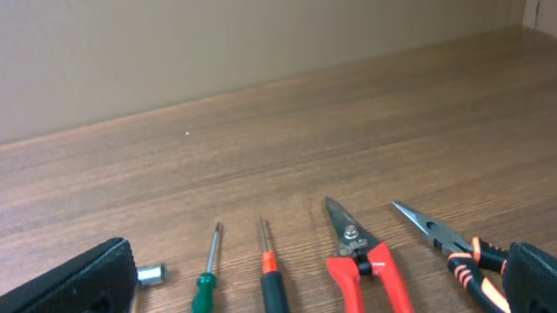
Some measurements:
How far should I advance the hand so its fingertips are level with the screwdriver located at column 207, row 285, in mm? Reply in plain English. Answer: The forward offset of the screwdriver located at column 207, row 285 from the gripper's fingertips along the gripper's pointing direction is 141 mm.
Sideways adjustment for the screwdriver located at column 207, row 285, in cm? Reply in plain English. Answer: Relative to the jaws, the side-to-side position of the screwdriver located at column 207, row 285 is 8.8 cm left.
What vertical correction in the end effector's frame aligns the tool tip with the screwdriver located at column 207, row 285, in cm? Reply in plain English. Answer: In the tool frame, the vertical correction needed to align with the screwdriver located at column 207, row 285 is 16.8 cm down.
